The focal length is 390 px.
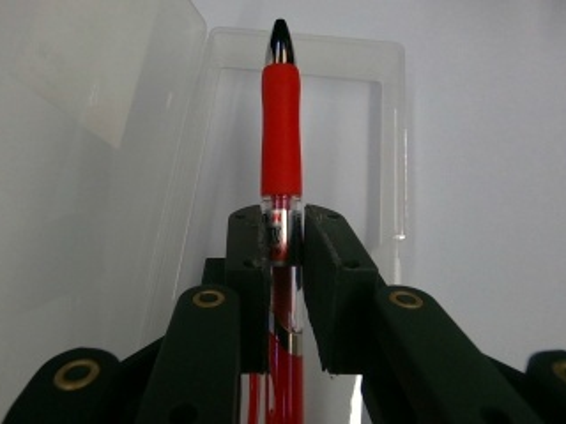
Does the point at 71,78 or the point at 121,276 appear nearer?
the point at 71,78

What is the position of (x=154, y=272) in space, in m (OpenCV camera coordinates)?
(-0.045, 0.021, 0.130)

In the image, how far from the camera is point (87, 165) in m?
0.105

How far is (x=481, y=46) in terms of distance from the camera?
0.171m

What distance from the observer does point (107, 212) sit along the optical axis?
11.8 centimetres

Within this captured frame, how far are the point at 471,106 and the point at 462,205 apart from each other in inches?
1.73

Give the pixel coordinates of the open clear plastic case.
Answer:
(317,66)

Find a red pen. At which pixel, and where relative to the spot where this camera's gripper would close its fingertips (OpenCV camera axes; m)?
(278, 133), offset (-0.001, -0.027, -0.018)

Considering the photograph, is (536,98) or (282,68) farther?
(536,98)

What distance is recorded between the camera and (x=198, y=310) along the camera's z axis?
0.066 meters

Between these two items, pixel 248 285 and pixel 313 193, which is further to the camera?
pixel 313 193

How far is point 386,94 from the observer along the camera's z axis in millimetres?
160

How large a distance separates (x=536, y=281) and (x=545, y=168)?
4.5 cm

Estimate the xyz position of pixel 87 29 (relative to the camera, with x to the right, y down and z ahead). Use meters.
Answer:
(-0.051, -0.048, 0.096)

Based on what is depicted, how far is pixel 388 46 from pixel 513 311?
0.114m

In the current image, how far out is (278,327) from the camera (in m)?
0.090

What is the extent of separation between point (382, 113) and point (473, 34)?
2.34 inches

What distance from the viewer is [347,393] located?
121 millimetres

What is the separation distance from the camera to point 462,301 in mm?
133
